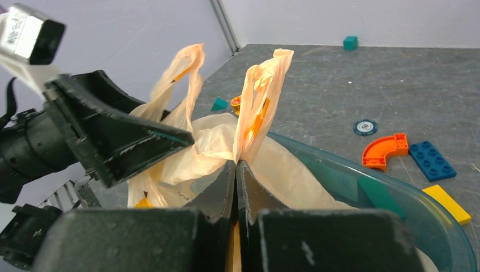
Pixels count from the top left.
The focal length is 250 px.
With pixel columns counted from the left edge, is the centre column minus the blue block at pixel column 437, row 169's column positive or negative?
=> negative
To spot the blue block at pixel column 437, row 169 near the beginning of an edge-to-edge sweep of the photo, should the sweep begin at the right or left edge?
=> right
